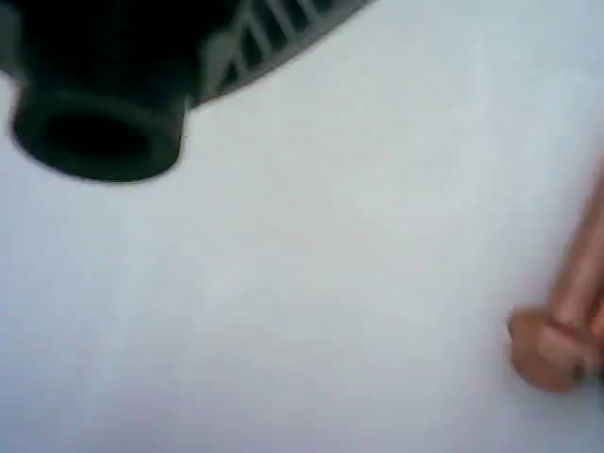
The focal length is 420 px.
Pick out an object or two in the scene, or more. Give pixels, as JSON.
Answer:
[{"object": "black sleeve", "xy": [95, 131]}]

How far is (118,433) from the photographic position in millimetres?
247
